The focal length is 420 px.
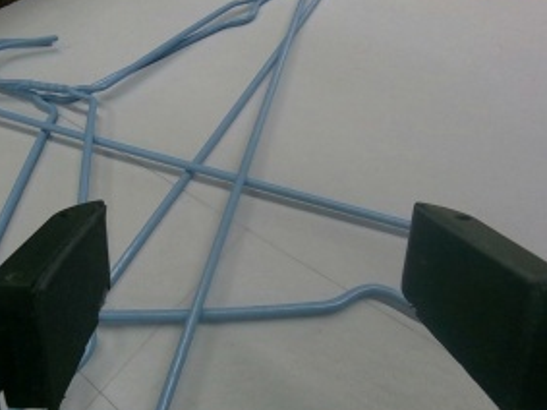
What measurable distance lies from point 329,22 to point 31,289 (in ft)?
0.974

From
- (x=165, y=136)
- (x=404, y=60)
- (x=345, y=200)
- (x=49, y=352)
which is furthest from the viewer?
(x=404, y=60)

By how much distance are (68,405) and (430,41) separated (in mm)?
297

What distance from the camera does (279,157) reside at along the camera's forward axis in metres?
0.227

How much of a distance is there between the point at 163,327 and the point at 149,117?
0.131 m

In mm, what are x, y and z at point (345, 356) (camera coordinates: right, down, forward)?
(27, 58, 165)

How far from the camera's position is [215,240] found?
19.2 cm

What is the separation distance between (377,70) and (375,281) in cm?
14.9

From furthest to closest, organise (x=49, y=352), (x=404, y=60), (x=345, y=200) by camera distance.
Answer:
(x=404, y=60)
(x=345, y=200)
(x=49, y=352)

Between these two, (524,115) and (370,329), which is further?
(524,115)

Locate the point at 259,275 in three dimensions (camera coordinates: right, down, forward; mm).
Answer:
(-6, 31, 184)

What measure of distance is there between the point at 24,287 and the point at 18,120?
0.718ft

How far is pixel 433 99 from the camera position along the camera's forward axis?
0.850 ft

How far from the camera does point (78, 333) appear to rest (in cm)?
7.4

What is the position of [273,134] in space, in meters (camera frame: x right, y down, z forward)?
(-0.001, -0.039, 0.238)

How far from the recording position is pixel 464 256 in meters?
0.085

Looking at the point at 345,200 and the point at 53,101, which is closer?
the point at 345,200

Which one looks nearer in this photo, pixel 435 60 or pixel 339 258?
pixel 339 258

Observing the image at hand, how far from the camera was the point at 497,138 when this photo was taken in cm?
24.1

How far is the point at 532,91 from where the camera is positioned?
0.266 metres

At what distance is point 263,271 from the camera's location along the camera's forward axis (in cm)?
18.5

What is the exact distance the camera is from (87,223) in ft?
0.265

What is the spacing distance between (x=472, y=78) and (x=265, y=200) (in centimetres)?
15.8
